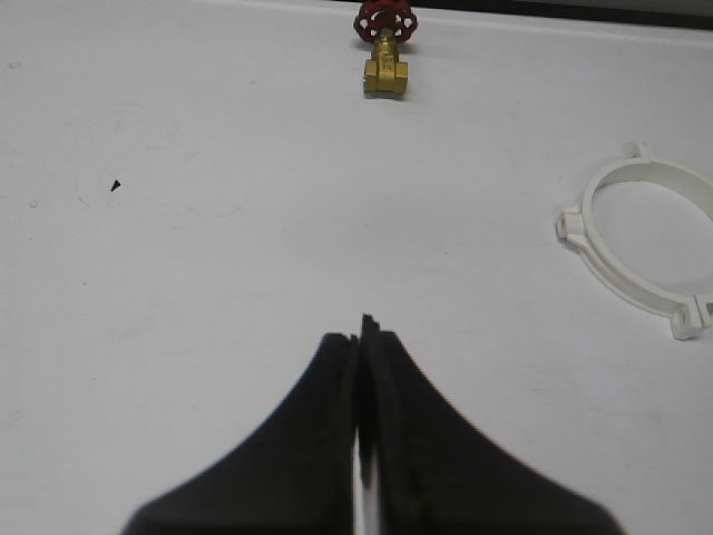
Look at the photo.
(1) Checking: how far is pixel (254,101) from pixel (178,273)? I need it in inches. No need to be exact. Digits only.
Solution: 6
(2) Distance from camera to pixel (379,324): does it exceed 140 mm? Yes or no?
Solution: yes
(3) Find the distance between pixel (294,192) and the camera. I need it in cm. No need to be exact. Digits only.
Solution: 39
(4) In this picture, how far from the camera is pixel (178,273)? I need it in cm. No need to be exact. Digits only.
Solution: 34
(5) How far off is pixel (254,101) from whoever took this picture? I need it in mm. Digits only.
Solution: 432
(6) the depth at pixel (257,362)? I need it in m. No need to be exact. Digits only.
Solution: 0.32
